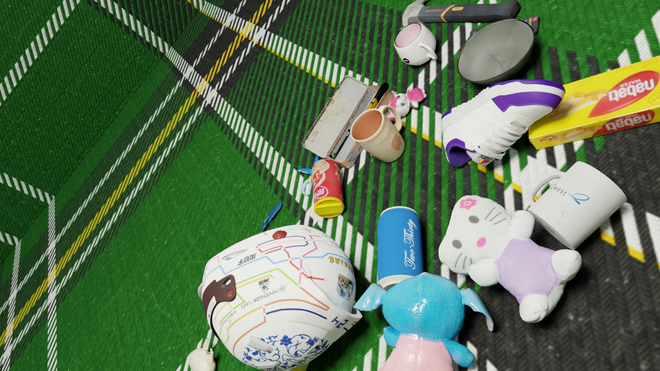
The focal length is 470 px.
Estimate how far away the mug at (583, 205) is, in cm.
69.2
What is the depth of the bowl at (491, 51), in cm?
92.6
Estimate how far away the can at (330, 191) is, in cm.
106.3
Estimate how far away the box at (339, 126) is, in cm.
114.1
